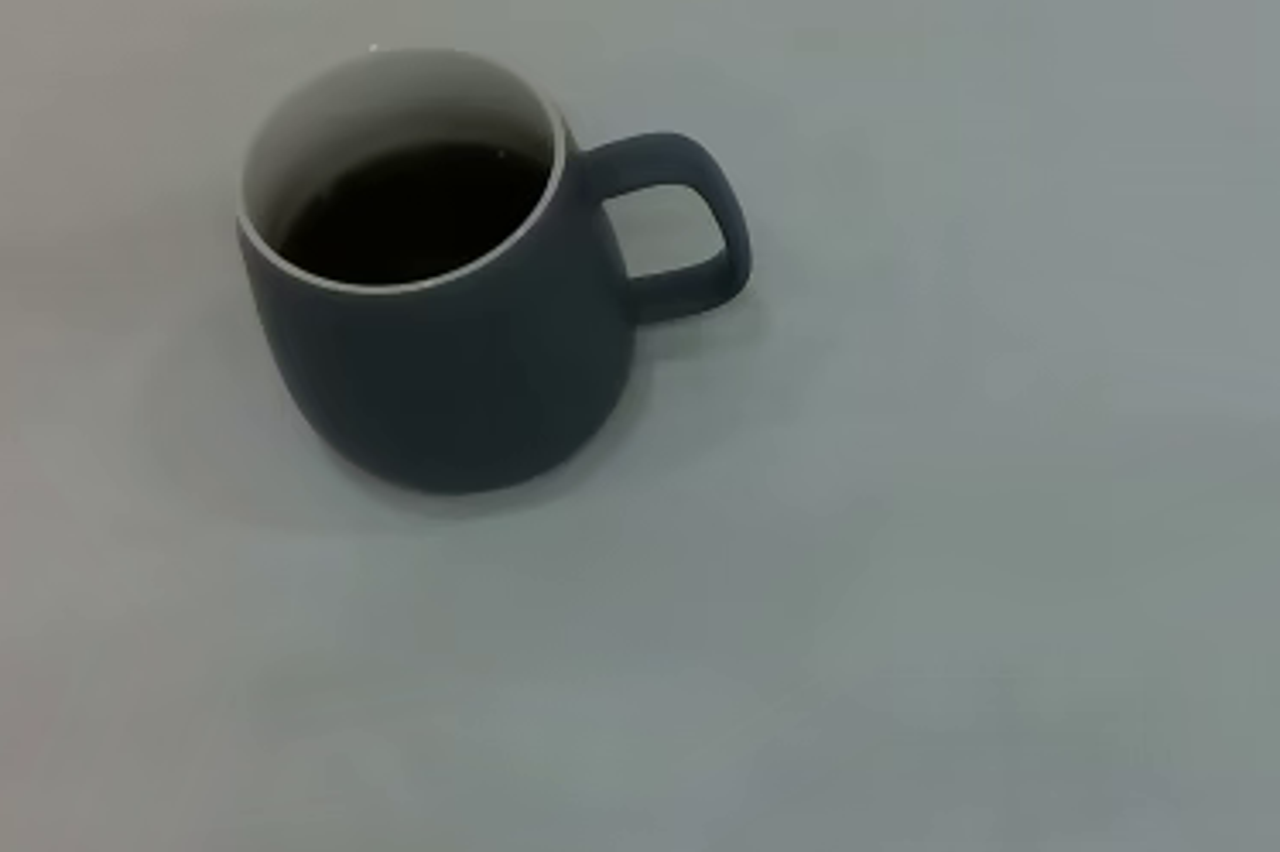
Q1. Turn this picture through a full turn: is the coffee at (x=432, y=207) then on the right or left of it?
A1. Left

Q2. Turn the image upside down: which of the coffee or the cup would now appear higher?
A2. The cup

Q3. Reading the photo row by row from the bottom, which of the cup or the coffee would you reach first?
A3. The cup

